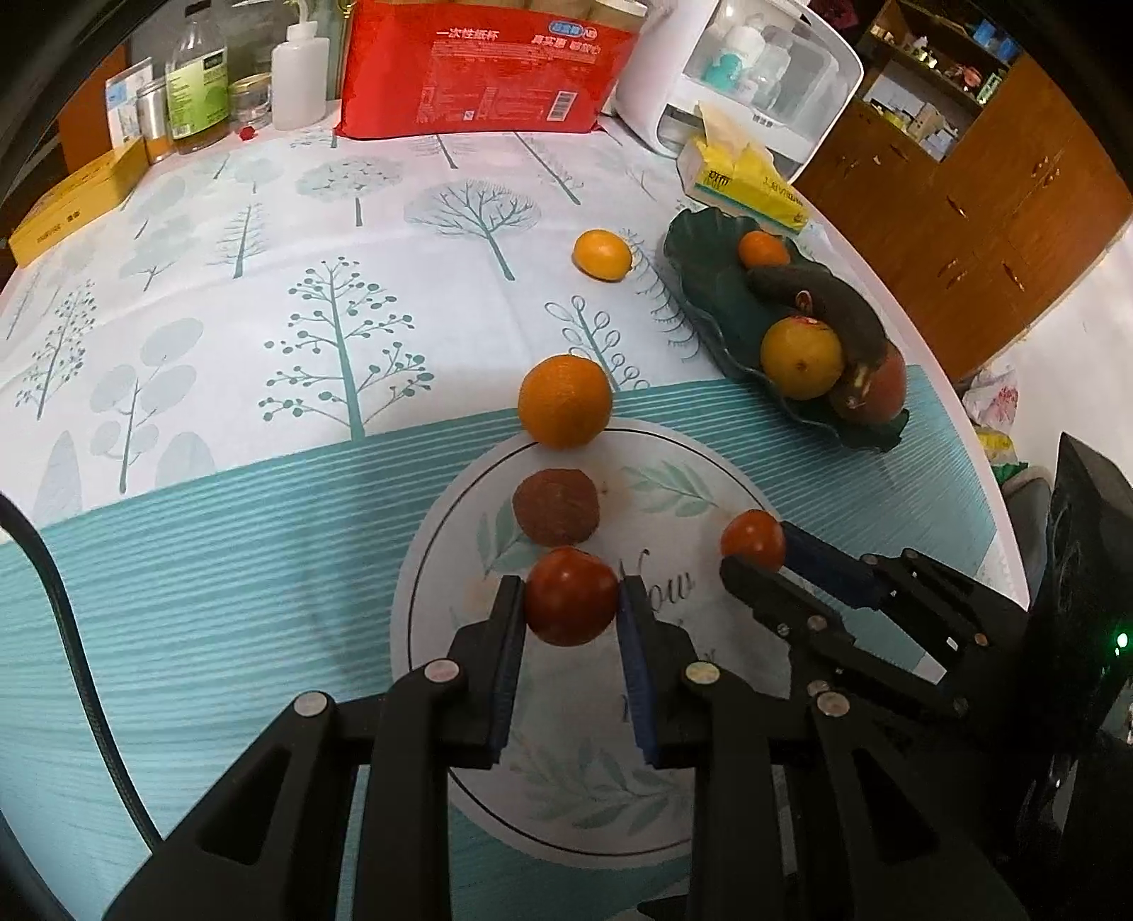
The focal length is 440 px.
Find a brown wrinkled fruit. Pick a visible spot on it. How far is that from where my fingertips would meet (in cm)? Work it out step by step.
Where the fingertips would meet: at (563, 594), depth ≈ 13.1 cm
Brown wrinkled fruit: at (556, 507), depth ≈ 15.2 cm
Forward = object depth - fingertip depth = 15.2 - 13.1 = 2.1 cm
Right of the fingertips ≈ -0.2 cm
Down from the fingertips ≈ -2.5 cm
Total distance = √(forward² + right² + down²) = √(2.1² + (-0.2)² + (-2.5)²) = 3.3 cm
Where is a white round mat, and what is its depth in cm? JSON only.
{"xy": [440, 567], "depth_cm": 15.8}
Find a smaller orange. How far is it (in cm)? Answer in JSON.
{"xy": [602, 256], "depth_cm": 23.6}
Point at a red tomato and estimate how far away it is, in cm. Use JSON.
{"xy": [571, 597], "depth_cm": 11.4}
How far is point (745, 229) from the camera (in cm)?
31.9
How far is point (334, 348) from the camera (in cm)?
18.3
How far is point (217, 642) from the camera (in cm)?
11.8
